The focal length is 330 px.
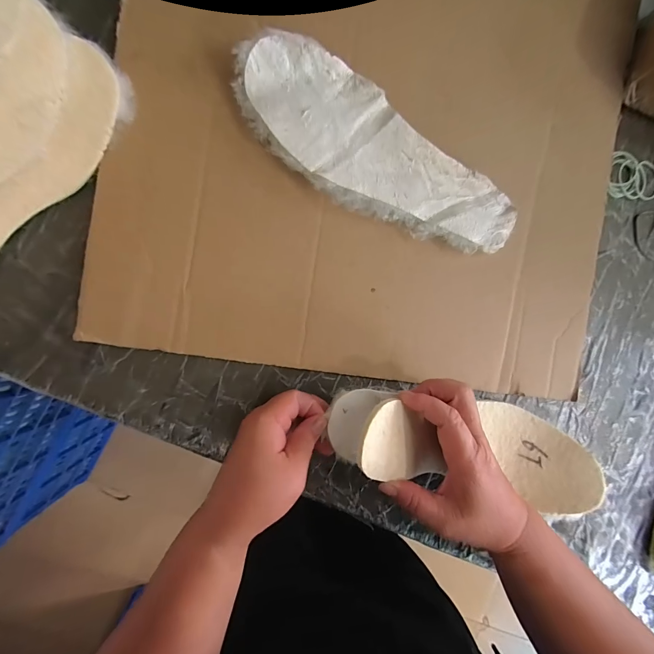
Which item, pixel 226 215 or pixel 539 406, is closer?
pixel 226 215

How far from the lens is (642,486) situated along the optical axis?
0.374 meters

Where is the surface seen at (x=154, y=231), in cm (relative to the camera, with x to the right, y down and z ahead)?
(-15.4, -8.6, 29.5)

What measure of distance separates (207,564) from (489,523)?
203mm

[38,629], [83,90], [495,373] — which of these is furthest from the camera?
[38,629]

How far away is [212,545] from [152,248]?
243 mm

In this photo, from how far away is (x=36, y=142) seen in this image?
0.249m

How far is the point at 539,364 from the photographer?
35.4 cm

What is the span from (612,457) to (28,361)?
23.55 inches

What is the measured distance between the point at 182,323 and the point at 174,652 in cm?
23.6

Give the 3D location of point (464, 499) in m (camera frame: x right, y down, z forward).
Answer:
(0.103, 0.129, 0.247)

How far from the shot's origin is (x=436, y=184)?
12.29 inches

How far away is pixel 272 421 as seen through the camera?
25.5cm

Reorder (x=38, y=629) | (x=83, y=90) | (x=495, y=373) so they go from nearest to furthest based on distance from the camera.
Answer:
(x=83, y=90)
(x=495, y=373)
(x=38, y=629)

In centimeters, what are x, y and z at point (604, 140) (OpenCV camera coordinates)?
(29.6, -19.9, 35.2)

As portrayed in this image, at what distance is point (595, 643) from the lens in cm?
24.4

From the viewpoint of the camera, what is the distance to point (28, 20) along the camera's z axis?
0.679 ft

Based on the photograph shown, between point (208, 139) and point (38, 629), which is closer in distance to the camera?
point (208, 139)

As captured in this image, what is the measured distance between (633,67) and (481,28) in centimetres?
17.8

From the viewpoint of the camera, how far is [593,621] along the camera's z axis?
9.72 inches

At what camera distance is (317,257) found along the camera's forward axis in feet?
1.043

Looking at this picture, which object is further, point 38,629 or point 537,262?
point 38,629

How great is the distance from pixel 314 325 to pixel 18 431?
64.0cm
